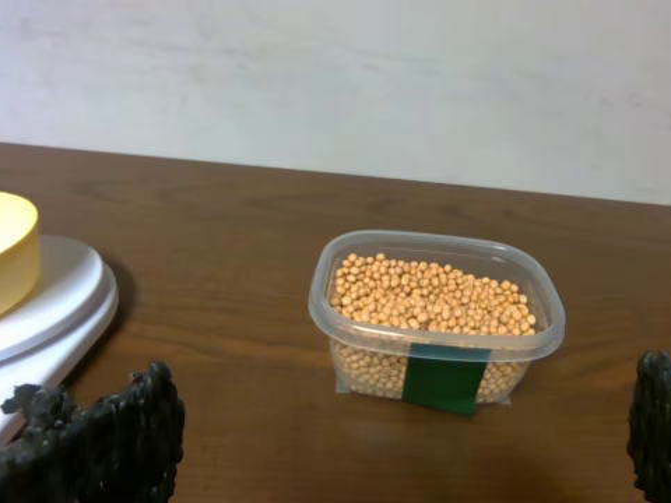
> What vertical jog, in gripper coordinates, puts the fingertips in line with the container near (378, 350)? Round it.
0.09 metres down
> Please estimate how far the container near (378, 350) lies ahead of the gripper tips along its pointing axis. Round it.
Around 0.14 metres
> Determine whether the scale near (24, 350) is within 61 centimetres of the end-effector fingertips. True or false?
True
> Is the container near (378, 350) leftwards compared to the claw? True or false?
True
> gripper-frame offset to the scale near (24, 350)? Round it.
0.22 metres left, 0.09 metres down and 0.14 metres forward
